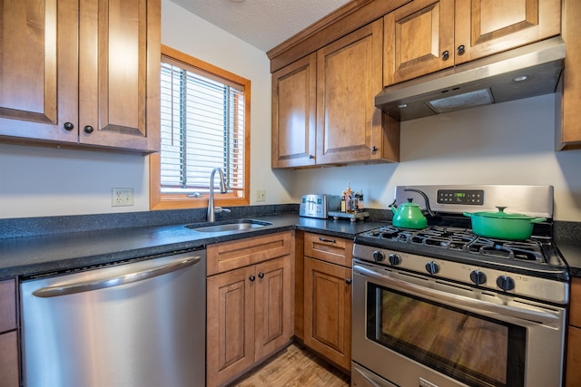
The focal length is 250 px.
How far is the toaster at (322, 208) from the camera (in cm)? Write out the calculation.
Edges: (299, 204), (340, 207)
Physical span: about 34.3 cm
Span in pixels = sqrt((340 - 299)^2 + (207 - 204)^2) = 41 px
Depth = focal length * physical span / span in pixels = 250 * 34.3 / 41 = 209.1 cm
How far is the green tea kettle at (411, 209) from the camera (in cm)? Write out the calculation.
Edges: (388, 206), (430, 206)
Physical span: about 25.7 cm
Span in pixels = 430 - 388 = 42 px
Depth = focal length * physical span / span in pixels = 250 * 25.7 / 42 = 153.0 cm
